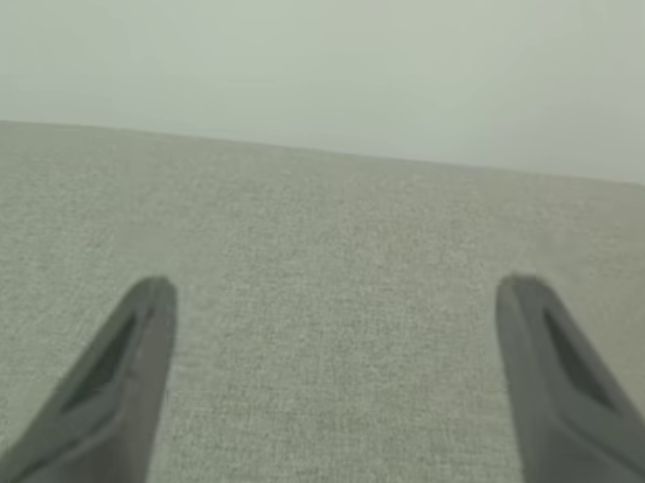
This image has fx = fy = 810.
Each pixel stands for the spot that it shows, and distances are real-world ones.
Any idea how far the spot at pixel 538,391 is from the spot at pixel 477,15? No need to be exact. 56 centimeters
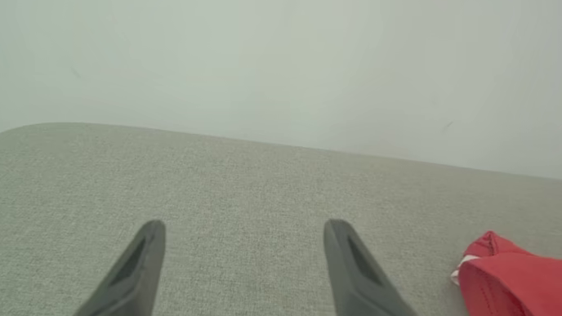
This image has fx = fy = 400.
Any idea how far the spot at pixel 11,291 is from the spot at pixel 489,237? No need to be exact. 31 centimeters
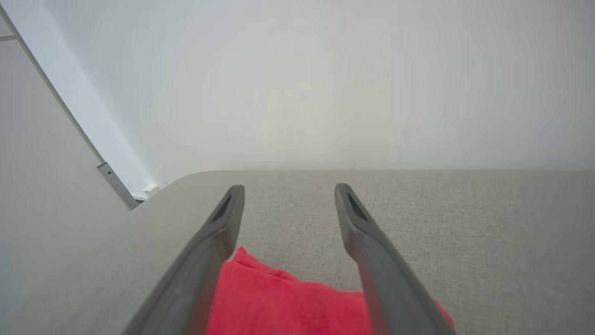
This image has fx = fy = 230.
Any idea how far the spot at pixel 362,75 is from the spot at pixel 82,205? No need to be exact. 109 centimeters
